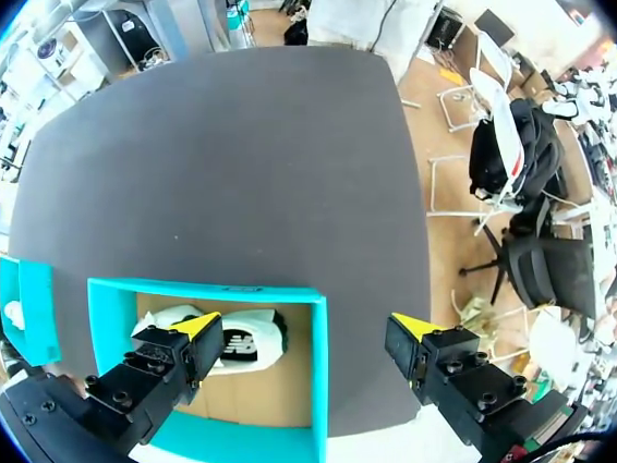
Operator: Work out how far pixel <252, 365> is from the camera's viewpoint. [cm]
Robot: 27.9cm
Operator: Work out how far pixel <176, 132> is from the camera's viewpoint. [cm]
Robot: 43.5cm
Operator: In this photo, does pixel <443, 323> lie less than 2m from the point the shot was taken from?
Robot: yes
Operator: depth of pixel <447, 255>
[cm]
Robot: 120.0cm
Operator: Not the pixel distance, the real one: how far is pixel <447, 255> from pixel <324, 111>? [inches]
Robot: 45.7in
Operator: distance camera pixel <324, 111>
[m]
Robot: 0.462m
